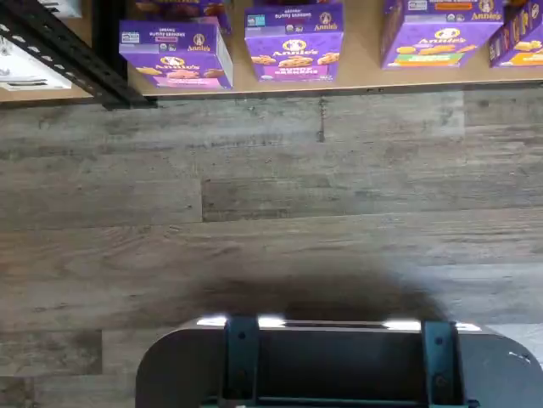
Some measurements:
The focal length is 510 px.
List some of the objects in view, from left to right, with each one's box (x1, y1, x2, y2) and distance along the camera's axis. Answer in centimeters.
1. white box: [0, 37, 72, 91], 82.9 cm
2. purple snack box: [119, 19, 233, 89], 72.8 cm
3. purple snack box: [245, 3, 344, 82], 74.0 cm
4. purple snack box: [381, 0, 503, 69], 74.3 cm
5. purple snack box: [490, 0, 543, 67], 80.1 cm

